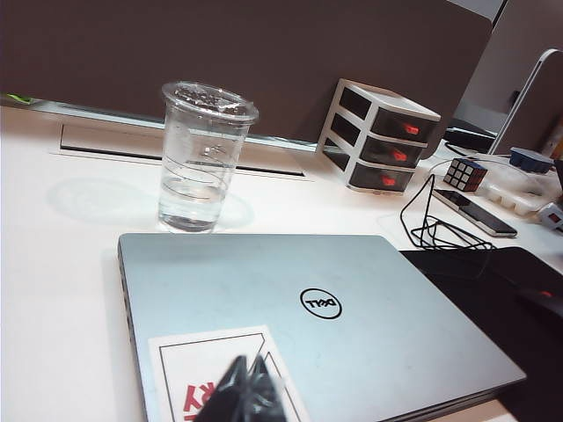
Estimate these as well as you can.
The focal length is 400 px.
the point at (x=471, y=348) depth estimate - 14.5 in
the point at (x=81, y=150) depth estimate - 21.0 in
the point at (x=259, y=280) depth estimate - 14.2 in
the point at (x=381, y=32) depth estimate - 29.0 in
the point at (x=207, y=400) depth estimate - 9.6 in
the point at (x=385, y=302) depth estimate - 15.4 in
